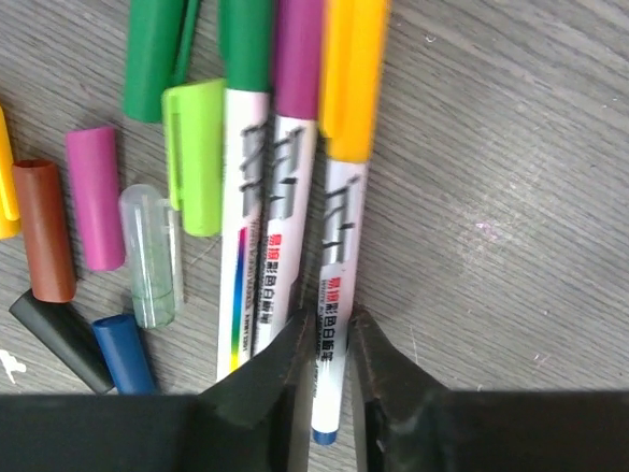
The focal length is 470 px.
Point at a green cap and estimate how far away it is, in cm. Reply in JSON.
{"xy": [195, 101], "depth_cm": 11.4}
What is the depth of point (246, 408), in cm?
7.3
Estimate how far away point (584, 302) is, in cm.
14.3
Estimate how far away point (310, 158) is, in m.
0.121
